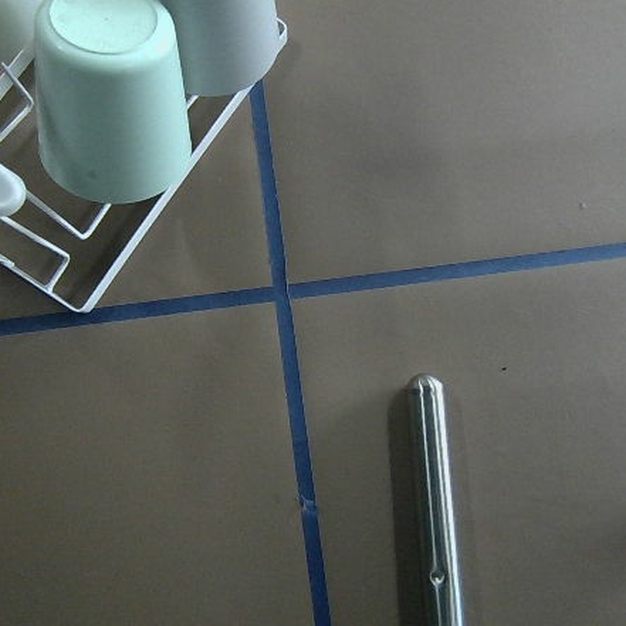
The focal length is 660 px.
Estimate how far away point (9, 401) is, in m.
0.405
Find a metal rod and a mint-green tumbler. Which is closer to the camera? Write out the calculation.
Metal rod: at (439, 572), depth ≈ 39.1 cm
Mint-green tumbler: at (115, 144), depth ≈ 30.0 cm
Compare the depths: 30.0 < 39.1
Closer to the camera: mint-green tumbler
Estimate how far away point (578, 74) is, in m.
0.450
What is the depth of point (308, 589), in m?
0.403
